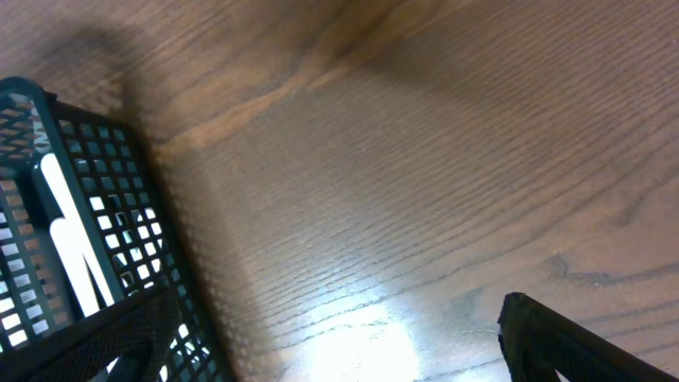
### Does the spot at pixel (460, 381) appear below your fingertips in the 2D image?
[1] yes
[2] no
1

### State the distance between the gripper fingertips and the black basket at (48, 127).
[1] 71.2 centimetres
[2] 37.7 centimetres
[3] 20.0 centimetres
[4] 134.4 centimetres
3

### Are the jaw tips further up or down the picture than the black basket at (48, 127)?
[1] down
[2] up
1

